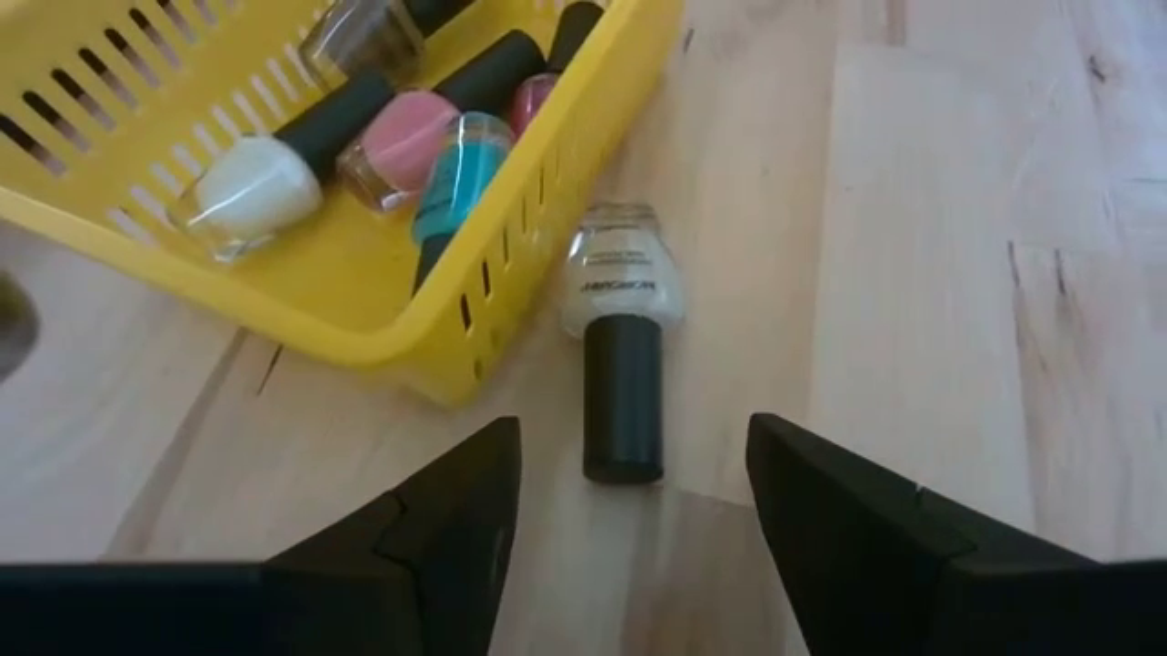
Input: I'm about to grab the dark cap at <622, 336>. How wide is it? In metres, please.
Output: Approximately 0.016 m.
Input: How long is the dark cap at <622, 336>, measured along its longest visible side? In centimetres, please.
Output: Best guess, 3.4 cm.
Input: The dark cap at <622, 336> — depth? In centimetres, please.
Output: It's 12.2 cm away.
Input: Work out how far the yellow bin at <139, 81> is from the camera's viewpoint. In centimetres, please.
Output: 13.2 cm, roughly.
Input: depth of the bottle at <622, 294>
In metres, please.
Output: I'd say 0.127 m.
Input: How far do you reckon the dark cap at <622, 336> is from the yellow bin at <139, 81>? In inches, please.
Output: About 4.9 in apart.
